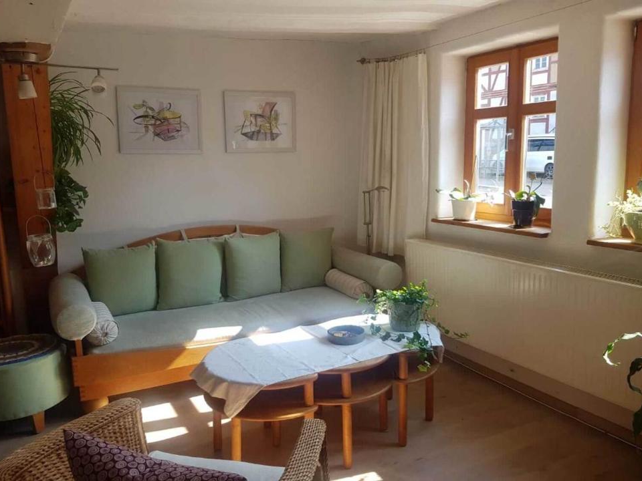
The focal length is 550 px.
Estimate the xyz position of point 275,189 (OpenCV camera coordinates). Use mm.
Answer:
(-391, -443, 4769)

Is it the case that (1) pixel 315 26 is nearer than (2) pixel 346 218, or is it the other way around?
(1) pixel 315 26

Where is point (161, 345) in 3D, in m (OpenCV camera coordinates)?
(-0.98, 0.65, 3.37)

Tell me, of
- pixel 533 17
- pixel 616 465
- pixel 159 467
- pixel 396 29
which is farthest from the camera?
pixel 396 29

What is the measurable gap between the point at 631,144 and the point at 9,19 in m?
3.30

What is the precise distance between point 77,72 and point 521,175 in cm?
323

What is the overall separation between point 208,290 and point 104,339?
0.94 m

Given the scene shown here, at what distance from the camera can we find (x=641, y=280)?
2.85m

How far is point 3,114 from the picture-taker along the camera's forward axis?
12.4 feet

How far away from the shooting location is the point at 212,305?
4029 millimetres

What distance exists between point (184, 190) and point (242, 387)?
232 cm

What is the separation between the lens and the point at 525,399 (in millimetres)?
3512

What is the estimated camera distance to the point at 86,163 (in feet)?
13.4

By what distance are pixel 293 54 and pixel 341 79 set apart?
0.49 m

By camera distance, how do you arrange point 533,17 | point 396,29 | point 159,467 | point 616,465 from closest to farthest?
point 159,467, point 616,465, point 533,17, point 396,29

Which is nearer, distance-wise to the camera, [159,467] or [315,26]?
[159,467]

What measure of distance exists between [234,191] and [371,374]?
7.20 ft

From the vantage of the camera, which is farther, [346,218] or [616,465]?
[346,218]

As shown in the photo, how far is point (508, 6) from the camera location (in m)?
3.49

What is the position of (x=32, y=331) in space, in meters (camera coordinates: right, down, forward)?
(-1.97, 0.62, 3.74)

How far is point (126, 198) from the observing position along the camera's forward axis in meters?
4.23

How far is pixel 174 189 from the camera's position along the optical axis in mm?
4379

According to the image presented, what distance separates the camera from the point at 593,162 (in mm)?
3075
